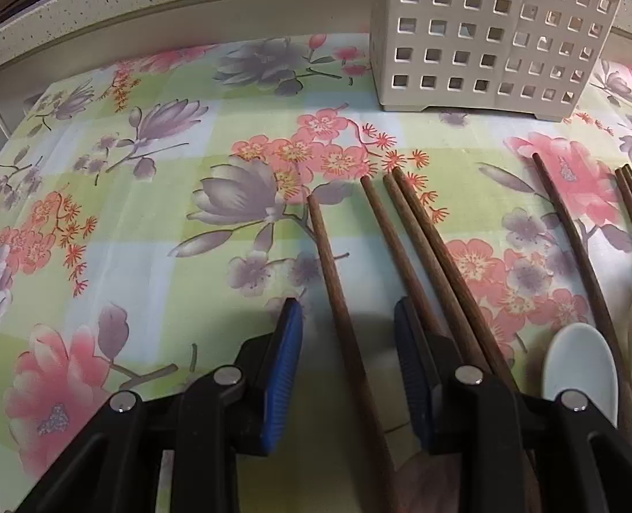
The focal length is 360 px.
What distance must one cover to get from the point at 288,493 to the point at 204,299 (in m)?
0.083

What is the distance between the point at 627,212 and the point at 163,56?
1.260 ft

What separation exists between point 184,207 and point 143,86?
153mm

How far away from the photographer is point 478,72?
0.555 ft

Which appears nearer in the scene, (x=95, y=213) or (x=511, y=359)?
(x=511, y=359)

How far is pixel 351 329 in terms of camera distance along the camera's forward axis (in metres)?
0.130

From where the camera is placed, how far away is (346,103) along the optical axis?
20.7 cm

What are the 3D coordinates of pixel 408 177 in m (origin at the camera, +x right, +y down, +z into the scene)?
(0.047, -0.040, 0.171)

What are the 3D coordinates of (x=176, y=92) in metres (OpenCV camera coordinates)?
(-0.107, -0.119, 0.230)

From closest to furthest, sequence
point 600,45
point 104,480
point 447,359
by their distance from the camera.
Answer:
point 104,480 < point 447,359 < point 600,45

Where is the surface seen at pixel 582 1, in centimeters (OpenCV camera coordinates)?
(14.4, -13.7, 11.4)

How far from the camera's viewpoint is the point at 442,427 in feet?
0.211

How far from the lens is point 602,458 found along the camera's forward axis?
0.046 meters

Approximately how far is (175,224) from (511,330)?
0.158m

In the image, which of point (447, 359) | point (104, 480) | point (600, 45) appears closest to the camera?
point (104, 480)

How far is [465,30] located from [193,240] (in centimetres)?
17.8

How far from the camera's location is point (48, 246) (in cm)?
16.2

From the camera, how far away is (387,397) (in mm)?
118

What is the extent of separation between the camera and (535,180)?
0.166 metres

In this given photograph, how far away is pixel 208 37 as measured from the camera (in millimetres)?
264

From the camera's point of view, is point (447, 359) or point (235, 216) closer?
point (447, 359)

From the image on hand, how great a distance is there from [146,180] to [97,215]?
3.5 cm

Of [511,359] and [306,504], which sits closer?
[306,504]
